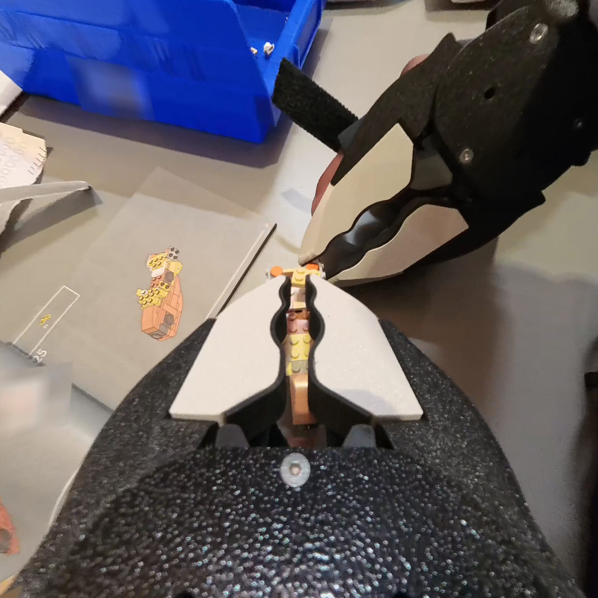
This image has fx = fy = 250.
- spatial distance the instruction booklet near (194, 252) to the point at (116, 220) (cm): 7.7
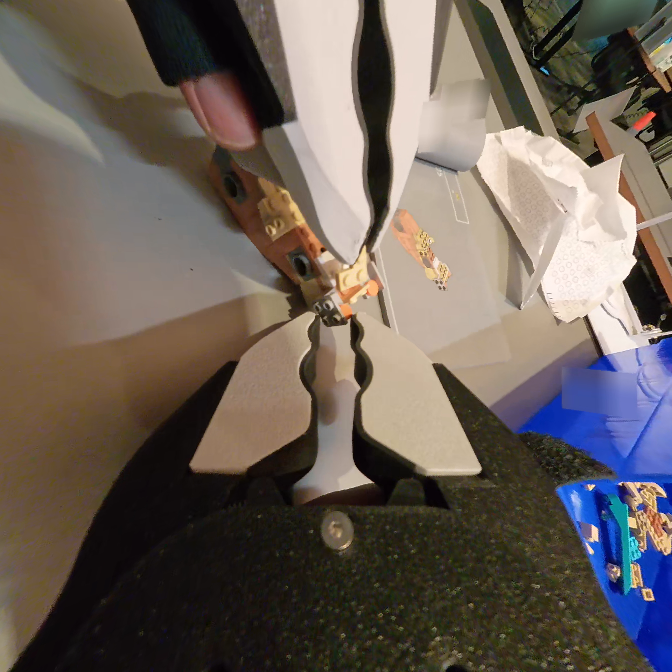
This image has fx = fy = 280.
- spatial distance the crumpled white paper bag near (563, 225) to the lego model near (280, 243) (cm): 26.4
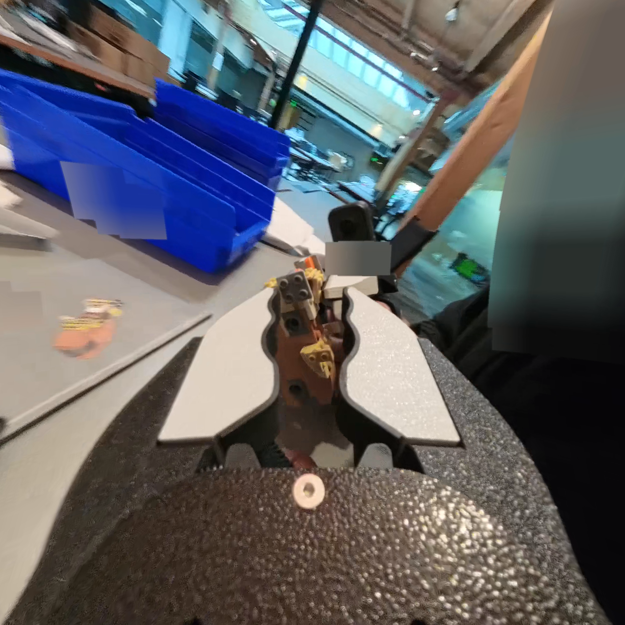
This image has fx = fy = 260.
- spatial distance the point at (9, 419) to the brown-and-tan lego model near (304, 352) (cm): 16.9
